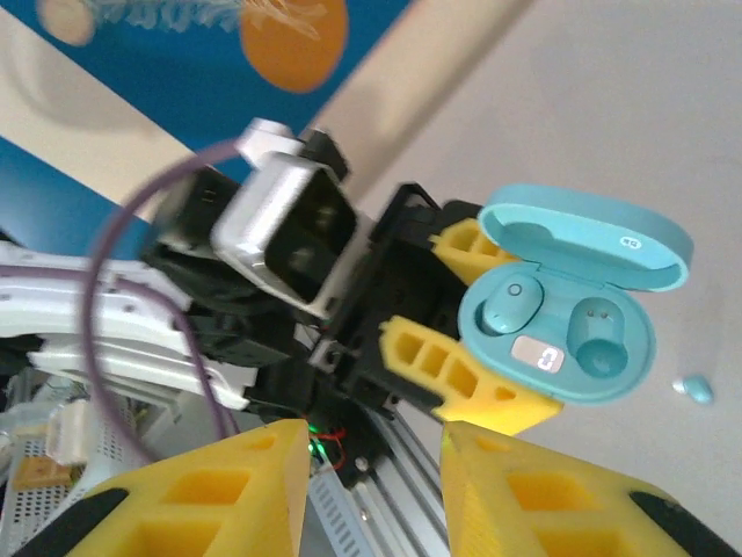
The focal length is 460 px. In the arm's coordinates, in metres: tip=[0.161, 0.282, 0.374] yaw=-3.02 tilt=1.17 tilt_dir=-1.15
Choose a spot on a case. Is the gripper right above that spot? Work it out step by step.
Case: at (552, 319)
Where the gripper would land: (650, 553)
Offset right in the picture ≈ 0.030 m (as if seen from straight overhead; perspective puts the point's pixel left of the landing spot)
Offset up in the picture ≈ 0.046 m
Picture right, in the arm's axes = (cos(yaw), sin(yaw)) = (cos(-3.02), sin(-3.02)) = (-0.993, -0.121)
Picture up, in the arm's axes = (-sin(yaw), cos(yaw)) = (0.121, -0.993)
Move = offset right × picture right + offset up × picture up = 0.030 × (-0.993, -0.121) + 0.046 × (0.121, -0.993) = (-0.024, -0.049) m
New position = tip + move = (0.161, 0.282) + (-0.024, -0.049) = (0.137, 0.233) m
Length of the move = √((-0.024)² + (-0.049)²) = 0.055 m
Lined up (within 0.02 m)? 0.055 ≥ 0.02, so no
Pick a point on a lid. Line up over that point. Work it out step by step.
Lid: at (594, 237)
Where the gripper would land: (650, 553)
Offset right in the picture ≈ 0.049 m (as if seen from straight overhead; perspective puts the point's pixel left of the landing spot)
Offset up in the picture ≈ 0.056 m
Picture right, in the arm's axes = (cos(yaw), sin(yaw)) = (cos(-3.02), sin(-3.02)) = (-0.993, -0.121)
Picture up, in the arm's axes = (-sin(yaw), cos(yaw)) = (0.121, -0.993)
Move = offset right × picture right + offset up × picture up = 0.049 × (-0.993, -0.121) + 0.056 × (0.121, -0.993) = (-0.042, -0.062) m
New position = tip + move = (0.161, 0.282) + (-0.042, -0.062) = (0.119, 0.220) m
Length of the move = √((-0.042)² + (-0.062)²) = 0.075 m
Lined up before the move (within 0.02 m)? 0.075 ≥ 0.02, so no
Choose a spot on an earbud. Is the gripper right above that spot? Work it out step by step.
Earbud: at (511, 306)
Where the gripper would land: (650, 553)
Offset right in the picture ≈ 0.019 m (as if seen from straight overhead; perspective puts the point's pixel left of the landing spot)
Offset up in the picture ≈ 0.051 m
Picture right, in the arm's axes = (cos(yaw), sin(yaw)) = (cos(-3.02), sin(-3.02)) = (-0.993, -0.121)
Picture up, in the arm's axes = (-sin(yaw), cos(yaw)) = (0.121, -0.993)
Move = offset right × picture right + offset up × picture up = 0.019 × (-0.993, -0.121) + 0.051 × (0.121, -0.993) = (-0.013, -0.053) m
New position = tip + move = (0.161, 0.282) + (-0.013, -0.053) = (0.148, 0.229) m
Length of the move = √((-0.013)² + (-0.053)²) = 0.055 m
Lined up (within 0.02 m)? 0.055 ≥ 0.02, so no
